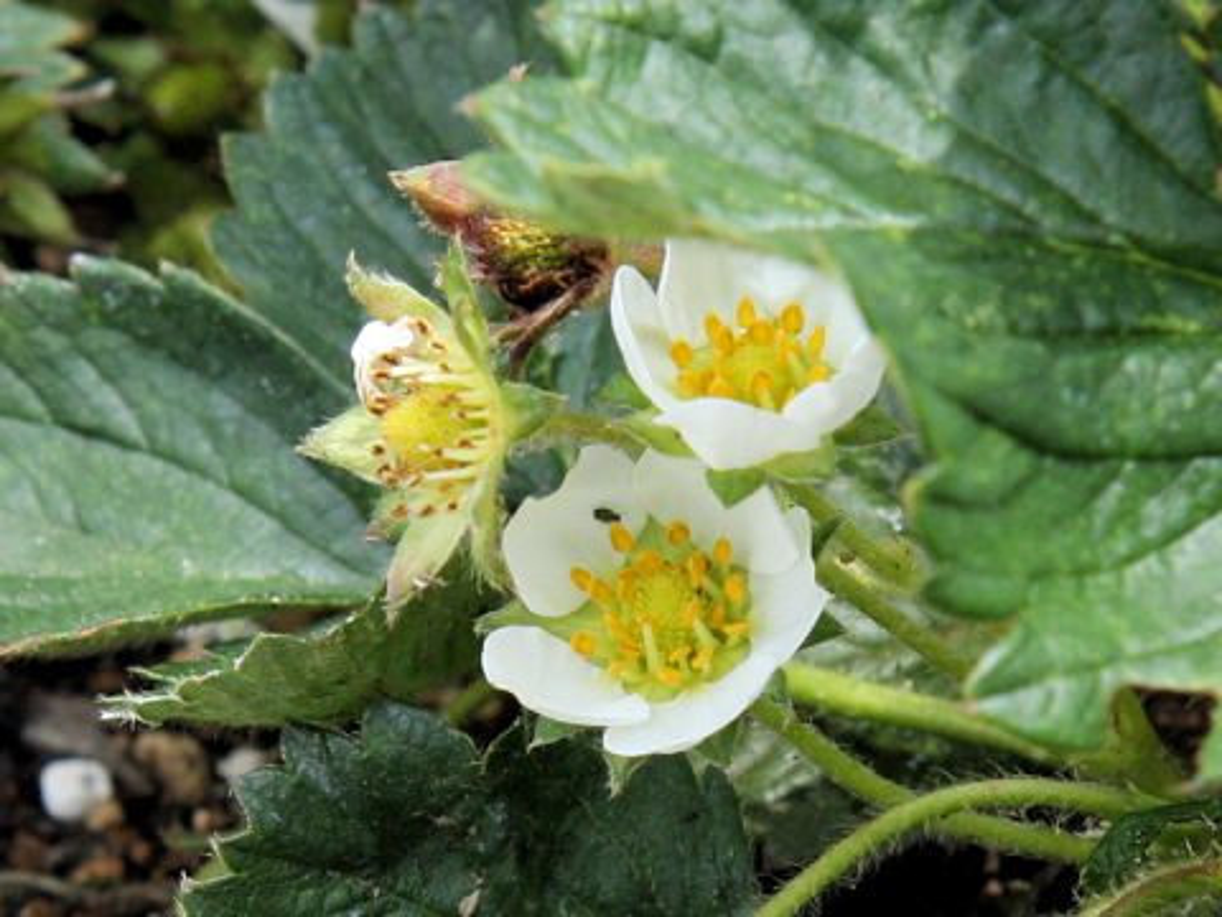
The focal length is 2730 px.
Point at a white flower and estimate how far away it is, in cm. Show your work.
Pixel: (650, 602)
Endpoints: (484, 643), (813, 564)
Span in pixels = sqrt((813 - 484)**2 + (643 - 564)**2) = 338 px
Physical span ~ 2.5 cm
Distance = focal length * physical span / span in pixels = 2730 * 2.5 / 338 = 20.2 cm
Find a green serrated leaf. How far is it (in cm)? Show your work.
Pixel: (319, 666)
Endpoints: (110, 717), (487, 599)
Span in pixels = sqrt((487 - 110)**2 + (717 - 599)**2) = 395 px
Physical span ~ 3.0 cm
Distance = focal length * physical span / span in pixels = 2730 * 3.0 / 395 = 20.7 cm
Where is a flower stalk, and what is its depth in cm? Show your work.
Pixel: (899, 796)
Endpoints: (752, 711), (1083, 862)
Span in pixels = sqrt((1083 - 752)**2 + (862 - 711)**2) = 364 px
Physical span ~ 2.7 cm
Distance = focal length * physical span / span in pixels = 2730 * 2.7 / 364 = 20.3 cm
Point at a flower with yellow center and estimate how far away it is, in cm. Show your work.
Pixel: (418, 424)
Endpoints: (408, 286), (426, 579)
Span in pixels = sqrt((426 - 408)**2 + (579 - 286)**2) = 294 px
Physical span ~ 2.1 cm
Distance = focal length * physical span / span in pixels = 2730 * 2.1 / 294 = 19.5 cm
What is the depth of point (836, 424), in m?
0.186
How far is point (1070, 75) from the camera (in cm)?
18.5
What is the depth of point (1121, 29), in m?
0.186
